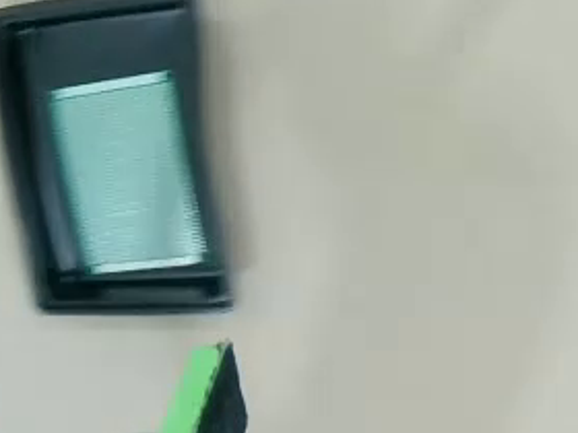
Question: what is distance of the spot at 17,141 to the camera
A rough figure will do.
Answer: Close to 44 centimeters.

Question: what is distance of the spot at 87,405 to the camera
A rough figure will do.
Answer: Close to 52 centimeters.

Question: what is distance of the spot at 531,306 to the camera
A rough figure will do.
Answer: Close to 44 centimeters.

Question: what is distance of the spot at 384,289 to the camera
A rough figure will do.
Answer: Close to 45 centimeters.

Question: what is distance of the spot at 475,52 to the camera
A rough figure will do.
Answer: Close to 40 centimeters.

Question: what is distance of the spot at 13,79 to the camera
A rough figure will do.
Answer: Close to 43 centimeters.

